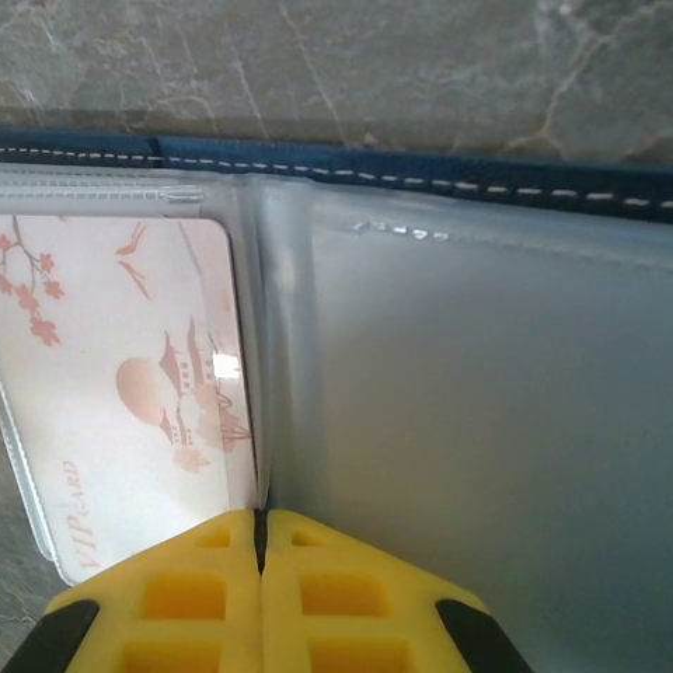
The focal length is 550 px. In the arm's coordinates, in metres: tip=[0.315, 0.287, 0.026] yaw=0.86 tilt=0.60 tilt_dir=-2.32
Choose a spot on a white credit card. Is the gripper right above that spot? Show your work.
White credit card: at (112, 379)
Spot straight below the gripper: (283, 519)
Offset right in the image ≈ -0.030 m
Offset up in the image ≈ 0.023 m
Image right, in the arm's axes = (cos(yaw), sin(yaw)) = (cos(0.86), sin(0.86)) = (0.652, 0.758)
Image up, in the arm's axes = (-sin(yaw), cos(yaw)) = (-0.758, 0.652)
Move = offset right × image right + offset up × image up = -0.030 × (0.652, 0.758) + 0.023 × (-0.758, 0.652) = (-0.037, -0.008) m
New position = tip + move = (0.315, 0.287) + (-0.037, -0.008) = (0.278, 0.279) m
Distance to move = √((-0.037)² + (-0.008)²) = 0.038 m
Lined up (within 0.02 m)? 0.038 ≥ 0.02, so no
